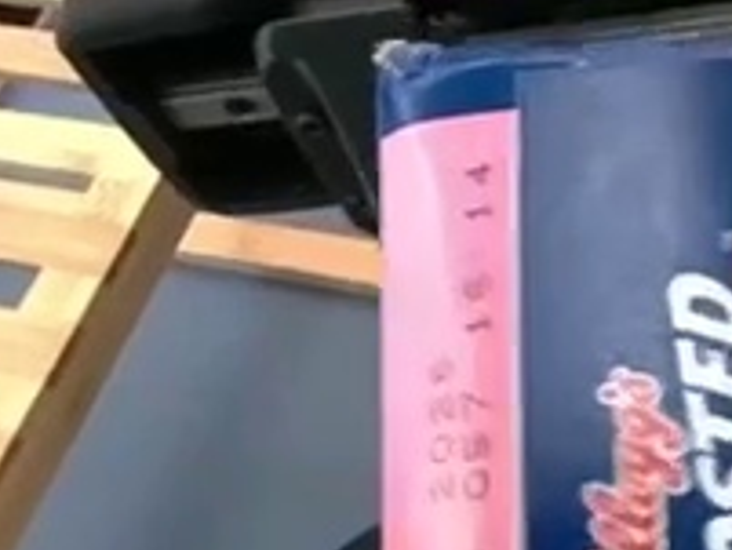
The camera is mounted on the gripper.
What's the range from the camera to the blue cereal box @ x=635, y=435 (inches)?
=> Close to 3.2 in.
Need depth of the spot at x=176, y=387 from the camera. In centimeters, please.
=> I'd say 47.7 cm.
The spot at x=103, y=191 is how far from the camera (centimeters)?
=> Roughly 29.5 cm.
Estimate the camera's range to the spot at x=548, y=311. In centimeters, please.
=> Estimated at 8.6 cm.
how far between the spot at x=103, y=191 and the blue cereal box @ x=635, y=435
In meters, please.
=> Looks like 0.230 m.
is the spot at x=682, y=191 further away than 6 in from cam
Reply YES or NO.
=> NO
